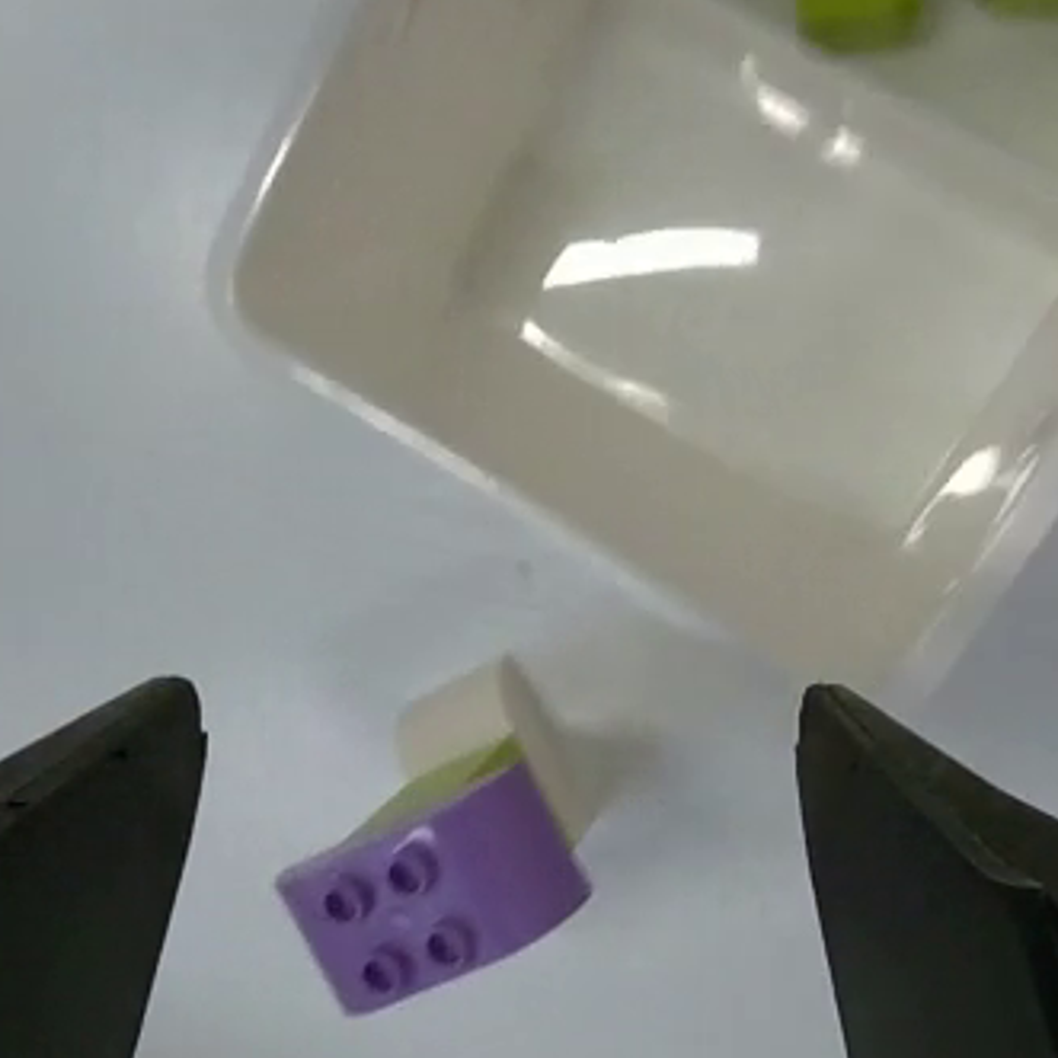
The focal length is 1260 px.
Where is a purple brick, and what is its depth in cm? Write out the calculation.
Location: (420, 902)
Opposite edges: (315, 953), (558, 832)
Span in the image = √((558 − 315)² + (953 − 832)²) = 271 px
Real span ≈ 5.5 cm
Depth = focal length × real span ÷ span in the image = 1260 × 5.5 ÷ 271 = 25.6 cm
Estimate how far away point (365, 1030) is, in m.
0.344
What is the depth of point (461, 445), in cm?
22.1
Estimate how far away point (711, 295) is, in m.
0.285
